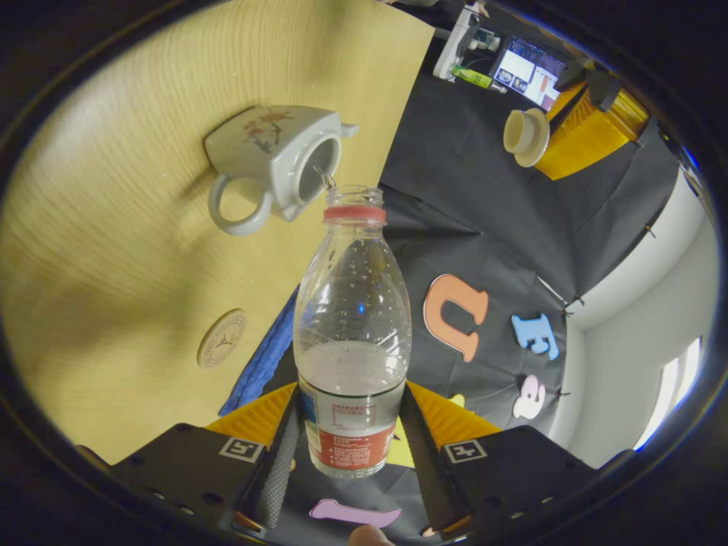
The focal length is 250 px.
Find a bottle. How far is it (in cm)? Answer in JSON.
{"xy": [352, 333], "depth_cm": 10.3}
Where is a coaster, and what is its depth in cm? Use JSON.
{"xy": [221, 339], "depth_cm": 28.3}
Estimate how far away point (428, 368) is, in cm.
73.3
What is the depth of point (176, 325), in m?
0.192
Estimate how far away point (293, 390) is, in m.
0.126
